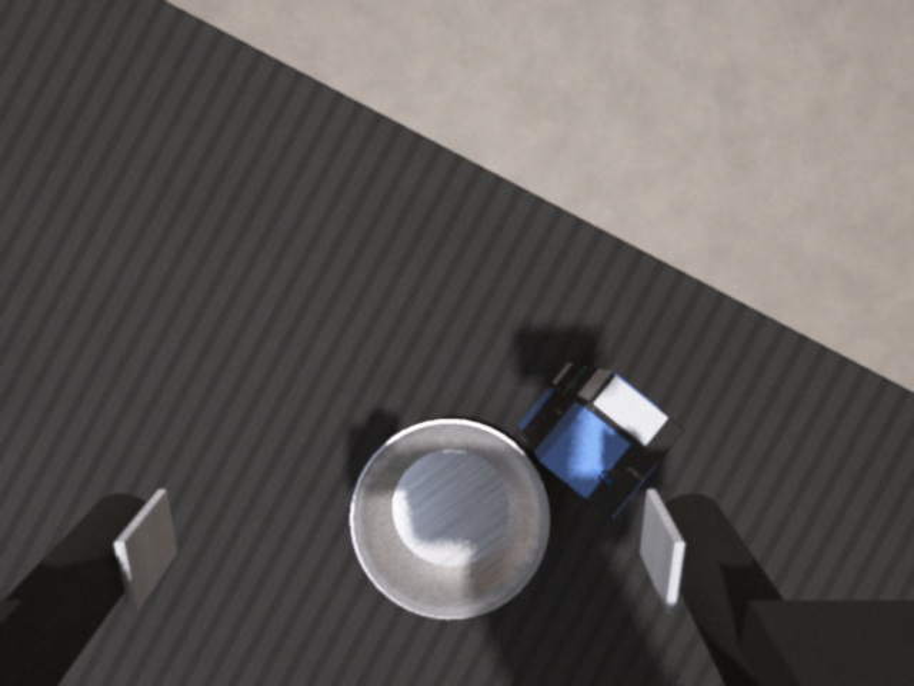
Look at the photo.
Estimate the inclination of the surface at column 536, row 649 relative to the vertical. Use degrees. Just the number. 90
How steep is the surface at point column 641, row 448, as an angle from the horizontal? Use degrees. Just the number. 0
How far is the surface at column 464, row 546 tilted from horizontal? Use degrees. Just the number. 0
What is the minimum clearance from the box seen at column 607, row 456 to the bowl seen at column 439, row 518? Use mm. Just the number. 7
